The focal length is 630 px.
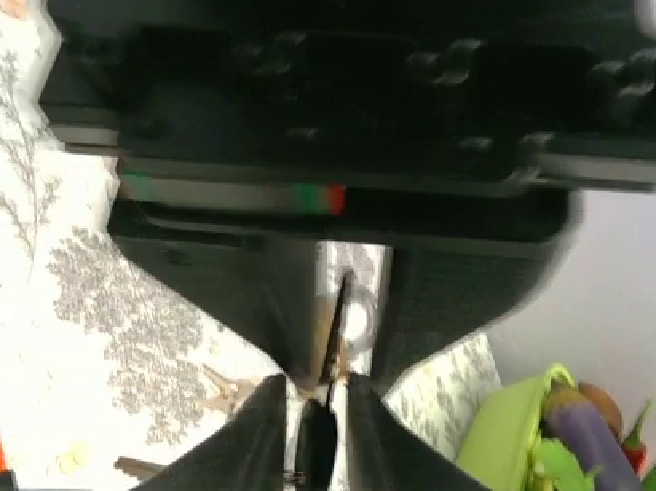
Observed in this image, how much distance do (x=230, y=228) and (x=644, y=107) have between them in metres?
0.053

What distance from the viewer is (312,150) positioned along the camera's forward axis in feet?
0.246

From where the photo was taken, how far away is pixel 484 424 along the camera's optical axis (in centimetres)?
57.7

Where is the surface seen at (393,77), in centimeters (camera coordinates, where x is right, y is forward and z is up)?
(0.8, 7.9, 2.0)

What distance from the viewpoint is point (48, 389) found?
26.3 cm

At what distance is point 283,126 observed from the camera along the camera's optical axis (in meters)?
0.077

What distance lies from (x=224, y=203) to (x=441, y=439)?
511 millimetres

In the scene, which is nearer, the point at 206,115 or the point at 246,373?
the point at 206,115

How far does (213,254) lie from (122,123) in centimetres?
2.4

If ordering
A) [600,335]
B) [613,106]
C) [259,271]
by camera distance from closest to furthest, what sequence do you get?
[613,106] → [259,271] → [600,335]

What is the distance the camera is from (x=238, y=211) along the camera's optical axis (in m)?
0.086

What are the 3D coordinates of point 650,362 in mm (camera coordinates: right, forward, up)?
(325, 623, -118)

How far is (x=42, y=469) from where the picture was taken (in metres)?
0.252

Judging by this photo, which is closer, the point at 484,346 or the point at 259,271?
the point at 259,271

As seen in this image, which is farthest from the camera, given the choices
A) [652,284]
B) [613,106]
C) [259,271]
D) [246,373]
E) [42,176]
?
[652,284]

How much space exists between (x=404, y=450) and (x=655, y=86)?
0.195ft

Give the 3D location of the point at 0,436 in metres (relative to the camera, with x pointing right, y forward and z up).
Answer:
(-0.131, 0.242, -0.076)

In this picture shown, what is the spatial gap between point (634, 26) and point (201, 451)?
0.262 ft

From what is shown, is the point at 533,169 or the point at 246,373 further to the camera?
the point at 246,373

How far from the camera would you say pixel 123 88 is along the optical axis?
81 millimetres

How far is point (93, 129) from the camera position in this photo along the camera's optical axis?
3.27 inches

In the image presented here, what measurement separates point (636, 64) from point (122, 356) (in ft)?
0.894

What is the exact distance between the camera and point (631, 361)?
24.90 inches
